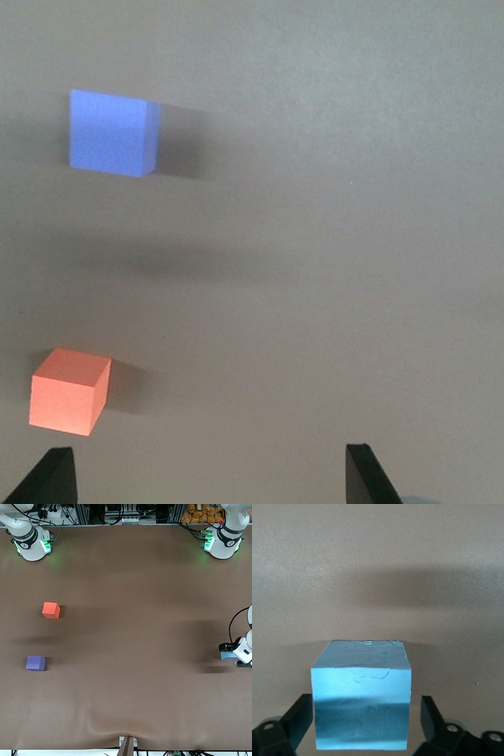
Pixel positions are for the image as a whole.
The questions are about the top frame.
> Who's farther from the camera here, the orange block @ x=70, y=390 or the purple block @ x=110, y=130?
Farther: the orange block
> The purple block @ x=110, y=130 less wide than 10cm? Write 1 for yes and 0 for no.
1
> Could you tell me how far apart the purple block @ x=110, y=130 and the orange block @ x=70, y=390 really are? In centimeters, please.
Roughly 25.3cm.
